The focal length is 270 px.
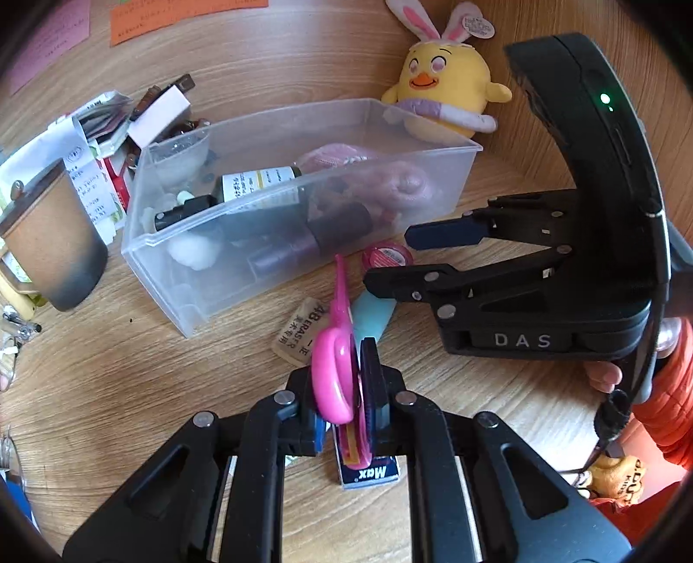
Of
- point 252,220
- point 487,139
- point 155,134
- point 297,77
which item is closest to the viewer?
point 252,220

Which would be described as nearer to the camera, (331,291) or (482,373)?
(482,373)

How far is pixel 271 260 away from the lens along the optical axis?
0.15 metres

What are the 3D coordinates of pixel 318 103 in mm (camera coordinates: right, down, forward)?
(-30, -187, 238)

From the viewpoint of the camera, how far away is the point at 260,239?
13.5 centimetres

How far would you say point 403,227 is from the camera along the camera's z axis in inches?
8.37

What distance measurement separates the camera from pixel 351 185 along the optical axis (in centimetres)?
14.4

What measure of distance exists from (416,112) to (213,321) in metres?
0.33

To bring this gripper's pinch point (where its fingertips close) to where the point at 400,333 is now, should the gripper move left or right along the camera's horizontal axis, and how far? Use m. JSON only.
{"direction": "right", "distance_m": 0.033}

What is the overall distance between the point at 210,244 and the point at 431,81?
1.150 feet

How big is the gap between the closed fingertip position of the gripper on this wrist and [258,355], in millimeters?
52

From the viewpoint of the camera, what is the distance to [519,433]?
0.366ft

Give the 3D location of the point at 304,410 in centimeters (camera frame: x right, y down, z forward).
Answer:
(-1.3, 4.1, 7.5)

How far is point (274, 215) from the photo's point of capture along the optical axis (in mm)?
128

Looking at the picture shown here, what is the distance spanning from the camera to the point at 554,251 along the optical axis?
3.38 inches

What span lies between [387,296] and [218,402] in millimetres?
113

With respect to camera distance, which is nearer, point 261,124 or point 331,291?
point 331,291

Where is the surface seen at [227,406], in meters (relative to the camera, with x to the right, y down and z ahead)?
(-0.064, 0.068, 0.122)

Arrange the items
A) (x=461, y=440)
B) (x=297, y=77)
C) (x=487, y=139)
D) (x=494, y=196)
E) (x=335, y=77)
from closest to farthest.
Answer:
(x=461, y=440)
(x=494, y=196)
(x=297, y=77)
(x=335, y=77)
(x=487, y=139)

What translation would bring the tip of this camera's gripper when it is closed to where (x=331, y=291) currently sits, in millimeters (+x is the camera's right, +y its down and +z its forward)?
(-10, -27, 45)

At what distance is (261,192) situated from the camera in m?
0.12

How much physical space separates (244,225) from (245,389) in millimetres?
87

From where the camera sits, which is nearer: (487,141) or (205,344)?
(205,344)

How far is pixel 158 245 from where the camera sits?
96mm

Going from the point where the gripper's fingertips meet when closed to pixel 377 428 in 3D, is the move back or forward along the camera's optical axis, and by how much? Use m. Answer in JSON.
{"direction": "back", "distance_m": 0.063}

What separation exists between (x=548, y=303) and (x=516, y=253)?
173 millimetres

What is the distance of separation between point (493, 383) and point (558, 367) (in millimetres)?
63
